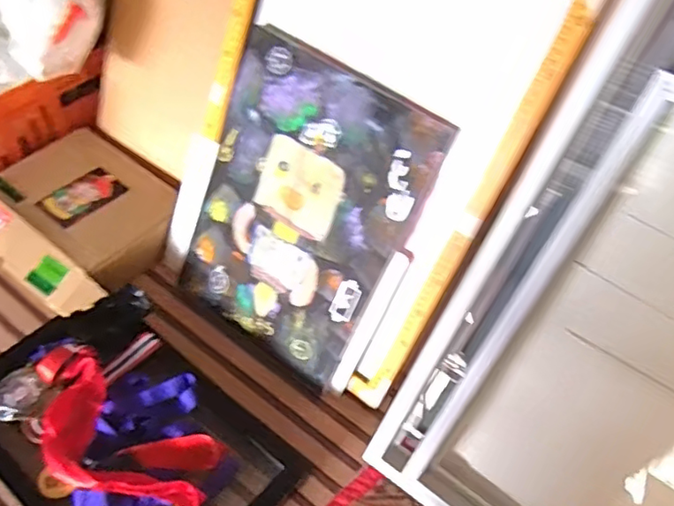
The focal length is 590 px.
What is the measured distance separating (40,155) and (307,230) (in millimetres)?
529

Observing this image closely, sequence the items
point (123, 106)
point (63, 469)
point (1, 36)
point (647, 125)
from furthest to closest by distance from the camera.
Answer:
point (123, 106) → point (1, 36) → point (63, 469) → point (647, 125)

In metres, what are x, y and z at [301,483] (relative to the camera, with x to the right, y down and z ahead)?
(-0.046, 0.302, 0.735)

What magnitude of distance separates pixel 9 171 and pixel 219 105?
40.1cm

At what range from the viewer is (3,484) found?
2.284ft

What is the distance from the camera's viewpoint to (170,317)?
2.682ft

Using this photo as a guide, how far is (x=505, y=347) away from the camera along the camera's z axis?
0.610m

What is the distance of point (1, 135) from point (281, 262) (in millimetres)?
522

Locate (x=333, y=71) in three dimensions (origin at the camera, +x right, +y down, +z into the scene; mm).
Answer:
(-5, -214, 732)

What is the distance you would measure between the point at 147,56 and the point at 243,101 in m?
0.329

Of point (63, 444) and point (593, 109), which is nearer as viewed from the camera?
point (593, 109)

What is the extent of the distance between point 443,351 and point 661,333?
76.4 centimetres

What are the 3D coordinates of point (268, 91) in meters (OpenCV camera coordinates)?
(-0.087, -0.202, 0.771)

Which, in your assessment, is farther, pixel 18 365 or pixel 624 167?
pixel 18 365

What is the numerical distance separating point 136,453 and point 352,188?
0.421 metres

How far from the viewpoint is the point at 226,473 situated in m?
0.706

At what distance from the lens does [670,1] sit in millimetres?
521

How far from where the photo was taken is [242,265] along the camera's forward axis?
83.9cm

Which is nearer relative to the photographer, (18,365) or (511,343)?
(511,343)

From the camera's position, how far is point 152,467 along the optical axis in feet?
2.255

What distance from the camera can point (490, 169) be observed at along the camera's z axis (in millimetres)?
649

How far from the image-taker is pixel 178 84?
105.9cm

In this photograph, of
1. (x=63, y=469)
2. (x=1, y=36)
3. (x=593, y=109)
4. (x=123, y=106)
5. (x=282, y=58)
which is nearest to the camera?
(x=593, y=109)
